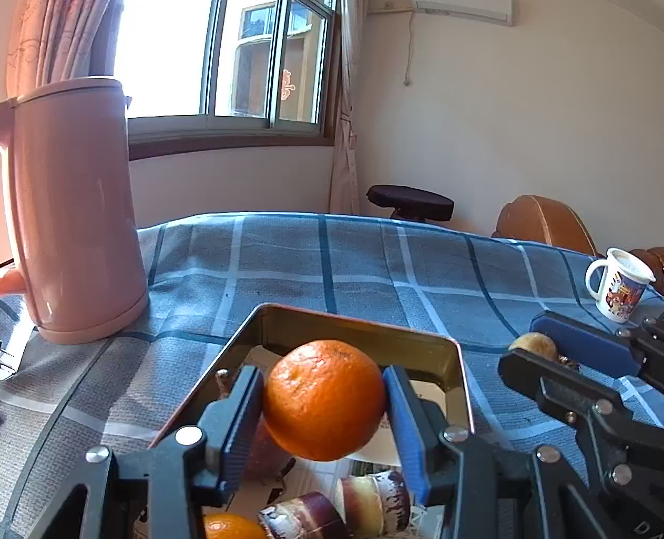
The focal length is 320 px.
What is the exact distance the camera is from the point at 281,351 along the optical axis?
0.25 meters

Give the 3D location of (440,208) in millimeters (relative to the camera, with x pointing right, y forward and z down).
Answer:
(696, 1969, -397)

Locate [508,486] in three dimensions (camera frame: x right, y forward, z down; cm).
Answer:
(4.6, 5.9, 5.4)

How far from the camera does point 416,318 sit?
1.029 feet

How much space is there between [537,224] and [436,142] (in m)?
1.26

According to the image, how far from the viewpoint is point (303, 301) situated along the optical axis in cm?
32.4

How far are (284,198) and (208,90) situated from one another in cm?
85.1

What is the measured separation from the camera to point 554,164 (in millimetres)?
1919

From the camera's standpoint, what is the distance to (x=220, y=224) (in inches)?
14.81

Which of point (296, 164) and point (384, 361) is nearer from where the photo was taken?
point (384, 361)

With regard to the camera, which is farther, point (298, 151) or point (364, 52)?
point (364, 52)

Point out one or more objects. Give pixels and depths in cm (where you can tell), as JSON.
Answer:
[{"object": "pink kettle", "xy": [64, 211], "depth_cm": 19.2}, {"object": "open metal tin", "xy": [453, 363], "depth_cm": 20.9}, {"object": "mug", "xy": [619, 290]}]

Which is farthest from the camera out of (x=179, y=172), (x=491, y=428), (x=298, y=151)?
(x=298, y=151)

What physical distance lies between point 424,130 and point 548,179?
1045 millimetres

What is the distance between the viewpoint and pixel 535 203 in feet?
4.35

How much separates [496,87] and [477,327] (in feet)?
7.93

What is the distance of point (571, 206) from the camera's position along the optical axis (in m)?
1.96

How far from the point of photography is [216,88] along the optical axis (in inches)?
47.46
